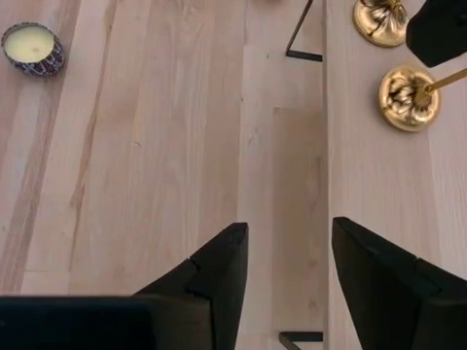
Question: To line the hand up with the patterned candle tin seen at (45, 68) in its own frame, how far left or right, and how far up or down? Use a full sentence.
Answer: In the tool frame, pointing the fingers straight at the patterned candle tin seen at (45, 68) calls for a shift of 28.2 cm to the left and 4.7 cm up.

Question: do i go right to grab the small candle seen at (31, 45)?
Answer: No

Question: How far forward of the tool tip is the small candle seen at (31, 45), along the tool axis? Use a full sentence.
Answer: The small candle seen at (31, 45) lies ahead of the gripper tips, along the gripper axis, by 32.3 cm.

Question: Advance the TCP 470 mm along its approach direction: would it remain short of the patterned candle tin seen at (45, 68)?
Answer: No

